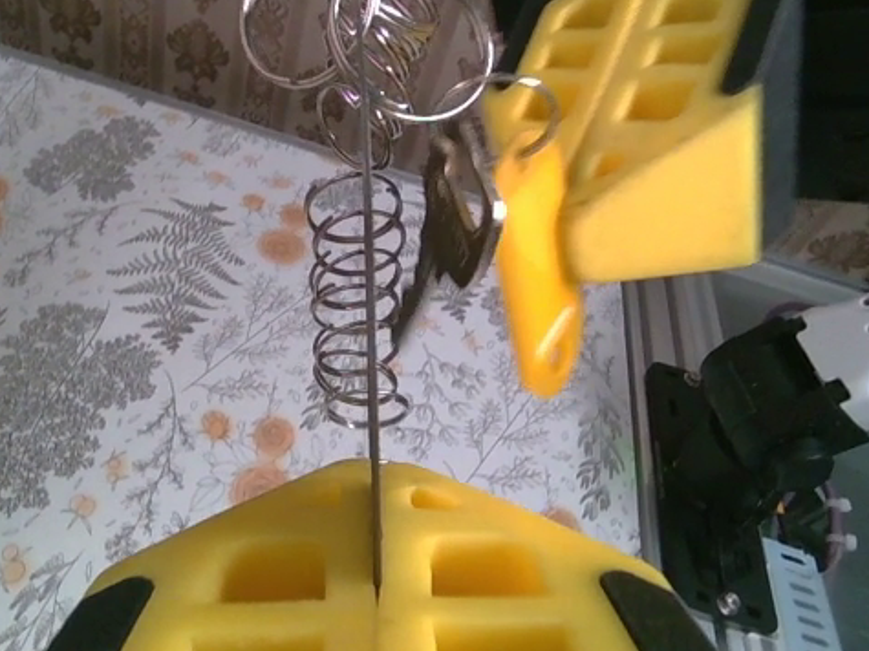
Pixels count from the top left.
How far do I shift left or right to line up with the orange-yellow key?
right: 0.027 m

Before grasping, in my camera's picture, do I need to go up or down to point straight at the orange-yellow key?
up

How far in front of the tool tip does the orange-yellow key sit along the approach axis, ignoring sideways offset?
0.030 m

